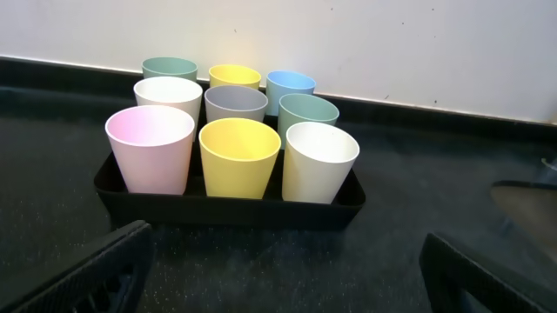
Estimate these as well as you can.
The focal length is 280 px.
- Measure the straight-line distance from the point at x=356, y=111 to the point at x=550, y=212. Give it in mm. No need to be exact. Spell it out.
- three hundred ten millimetres
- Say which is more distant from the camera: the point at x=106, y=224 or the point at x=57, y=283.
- the point at x=106, y=224
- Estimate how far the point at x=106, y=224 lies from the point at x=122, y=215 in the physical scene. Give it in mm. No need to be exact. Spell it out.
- seventeen millimetres
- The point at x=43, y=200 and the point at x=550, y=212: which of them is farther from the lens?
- the point at x=550, y=212
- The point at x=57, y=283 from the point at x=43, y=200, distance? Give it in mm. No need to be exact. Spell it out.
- two hundred seventy-nine millimetres
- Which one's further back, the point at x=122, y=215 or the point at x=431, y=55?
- the point at x=431, y=55
